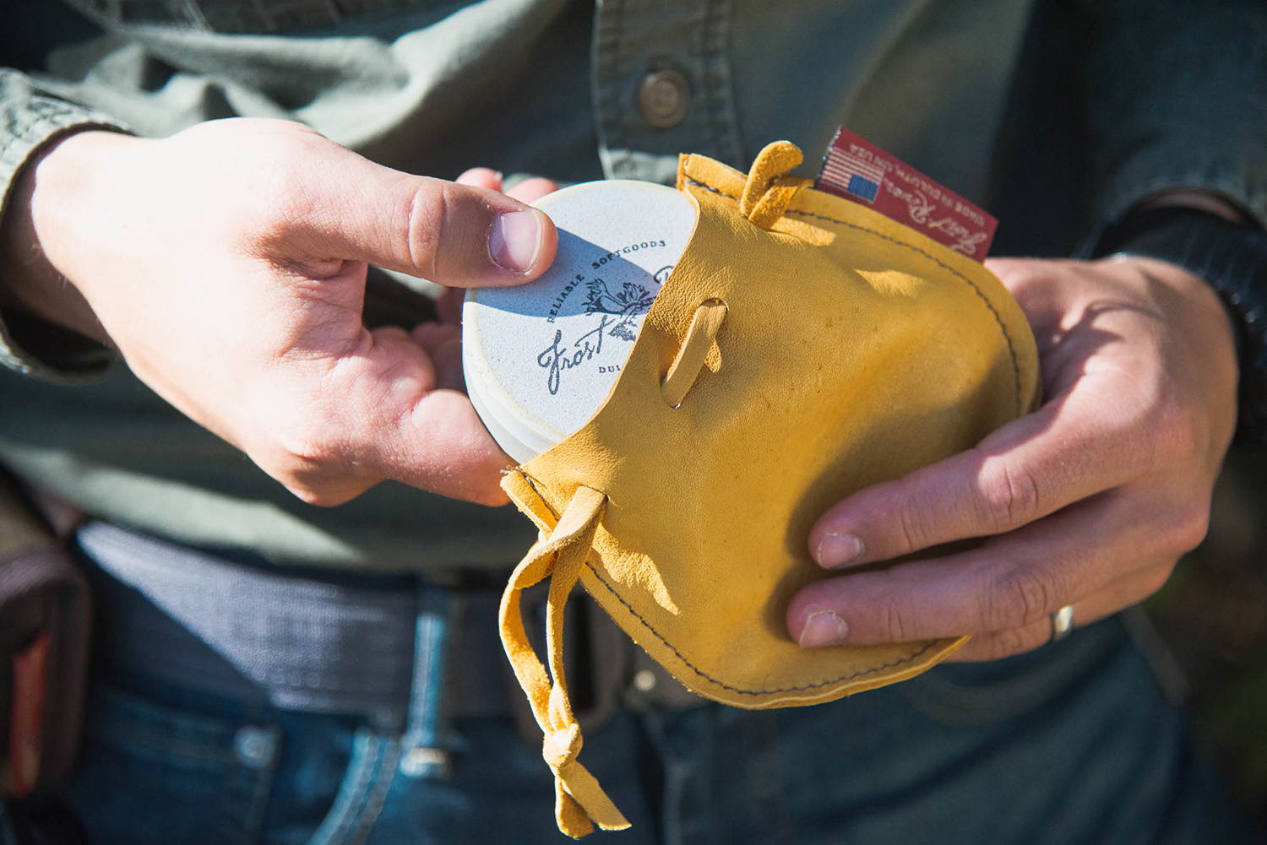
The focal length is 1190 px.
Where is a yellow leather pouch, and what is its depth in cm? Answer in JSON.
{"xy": [759, 446], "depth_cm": 33.5}
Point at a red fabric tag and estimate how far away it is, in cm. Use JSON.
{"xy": [904, 195], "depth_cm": 37.5}
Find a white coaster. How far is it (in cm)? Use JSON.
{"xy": [572, 311], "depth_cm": 34.1}
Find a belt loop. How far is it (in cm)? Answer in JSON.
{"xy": [431, 685], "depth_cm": 44.3}
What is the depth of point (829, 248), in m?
0.353
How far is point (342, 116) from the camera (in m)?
0.410
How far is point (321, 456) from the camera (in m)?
0.338
